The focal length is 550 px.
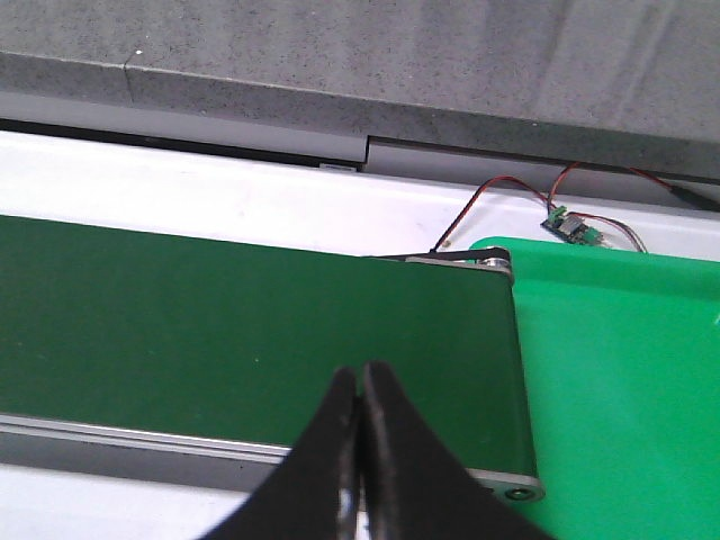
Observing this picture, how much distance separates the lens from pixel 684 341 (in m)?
0.443

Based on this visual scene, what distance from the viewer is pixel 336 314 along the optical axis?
36.4 cm

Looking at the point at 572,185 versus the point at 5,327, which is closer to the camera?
the point at 5,327

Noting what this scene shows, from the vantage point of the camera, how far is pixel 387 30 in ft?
1.964

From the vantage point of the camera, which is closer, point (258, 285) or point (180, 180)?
point (258, 285)

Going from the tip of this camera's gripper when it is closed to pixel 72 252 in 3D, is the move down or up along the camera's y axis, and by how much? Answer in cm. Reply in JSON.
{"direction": "up", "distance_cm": 3.6}

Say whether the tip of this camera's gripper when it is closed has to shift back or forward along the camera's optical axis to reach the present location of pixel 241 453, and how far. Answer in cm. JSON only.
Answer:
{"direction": "forward", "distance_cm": 18.6}

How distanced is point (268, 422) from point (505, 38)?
1.609 feet

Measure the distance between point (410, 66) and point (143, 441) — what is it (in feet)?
1.353

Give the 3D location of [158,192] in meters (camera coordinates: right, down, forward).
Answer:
(-0.196, -0.062, 0.526)

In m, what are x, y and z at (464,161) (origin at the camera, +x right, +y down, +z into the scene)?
(0.100, -0.097, 0.550)

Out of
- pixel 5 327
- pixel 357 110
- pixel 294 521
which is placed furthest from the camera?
pixel 357 110

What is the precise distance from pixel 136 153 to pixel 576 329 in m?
0.450

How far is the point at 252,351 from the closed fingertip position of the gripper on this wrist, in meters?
0.234

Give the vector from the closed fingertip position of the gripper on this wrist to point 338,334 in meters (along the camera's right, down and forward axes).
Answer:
(-0.018, 0.017, 0.235)

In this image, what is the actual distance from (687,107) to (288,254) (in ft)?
1.338

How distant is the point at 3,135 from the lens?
57.0 centimetres

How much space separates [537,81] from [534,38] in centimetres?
9.9

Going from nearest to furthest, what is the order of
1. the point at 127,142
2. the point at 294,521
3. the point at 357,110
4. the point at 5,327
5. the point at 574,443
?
the point at 294,521, the point at 5,327, the point at 574,443, the point at 357,110, the point at 127,142

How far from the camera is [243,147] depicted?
574 millimetres

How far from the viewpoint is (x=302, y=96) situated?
0.504m

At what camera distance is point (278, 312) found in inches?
14.24

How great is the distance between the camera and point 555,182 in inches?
21.74

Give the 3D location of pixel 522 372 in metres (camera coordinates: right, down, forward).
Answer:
(0.097, 0.071, 0.340)

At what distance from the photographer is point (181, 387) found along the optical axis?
32.0cm

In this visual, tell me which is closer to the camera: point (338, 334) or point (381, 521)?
point (381, 521)

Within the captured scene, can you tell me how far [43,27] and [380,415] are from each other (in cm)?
61.2
